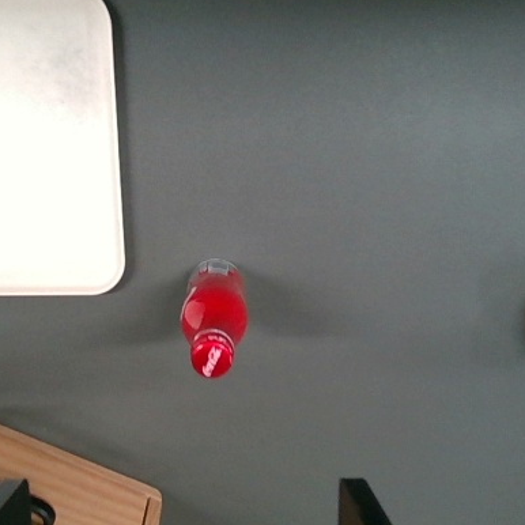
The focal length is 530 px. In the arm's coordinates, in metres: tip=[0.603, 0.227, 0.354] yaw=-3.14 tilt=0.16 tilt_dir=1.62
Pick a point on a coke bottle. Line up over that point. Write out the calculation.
Coke bottle: pixel (215, 320)
Spot straight below the gripper: (199, 257)
Gap right in the picture: about 0.013 m
Gap up in the picture: about -0.019 m
Picture right, in the arm's axes = (cos(yaw), sin(yaw)) = (cos(-3.14), sin(-3.14)) = (-1.000, -0.002)
Picture up, in the arm's axes = (-sin(yaw), cos(yaw)) = (0.002, -1.000)
Move = gap right * picture right + gap up * picture up = 0.013 * (-1.000, -0.002) + (-0.019) * (0.002, -1.000) = (-0.013, 0.019) m
Goal = tip + move = (0.603, 0.227) + (-0.013, 0.019) = (0.590, 0.246) m
Distance to move = sqrt((-0.013)^2 + 0.019^2) = 0.023 m
Lined up before moving (within 0.02 m)? 0.023 >= 0.02, so no
